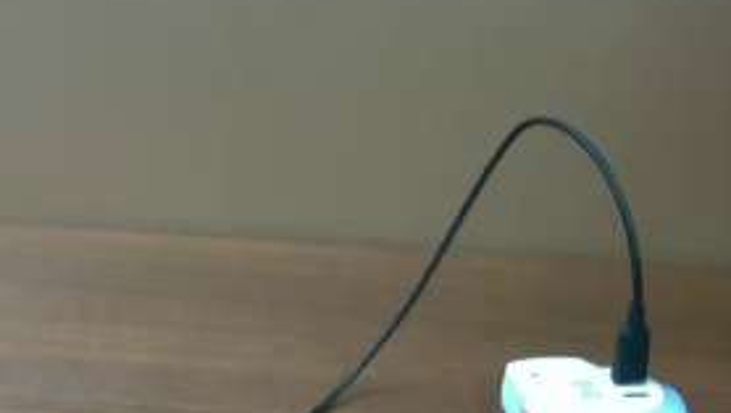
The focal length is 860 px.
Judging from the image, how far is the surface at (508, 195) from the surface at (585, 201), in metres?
0.057 metres
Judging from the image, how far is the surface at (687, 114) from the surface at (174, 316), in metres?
0.379 metres
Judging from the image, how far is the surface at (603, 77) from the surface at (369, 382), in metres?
0.280 metres
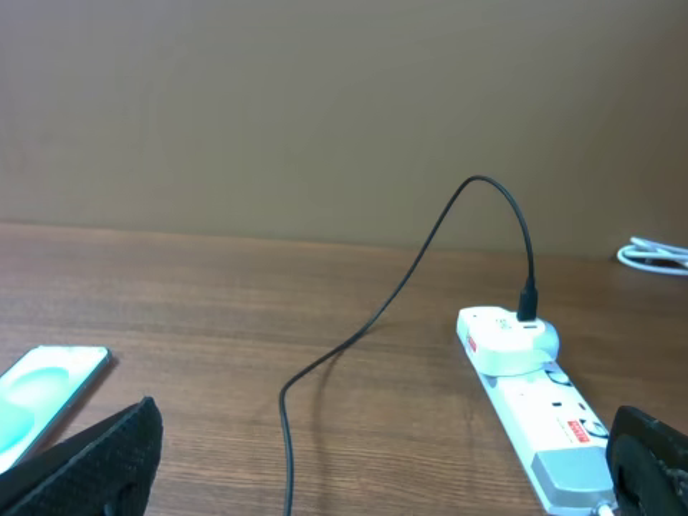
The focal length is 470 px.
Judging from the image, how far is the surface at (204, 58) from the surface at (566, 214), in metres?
0.500 metres
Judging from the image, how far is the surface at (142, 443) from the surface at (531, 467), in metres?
0.279 metres
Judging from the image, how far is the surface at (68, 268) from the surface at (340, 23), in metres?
0.425 metres
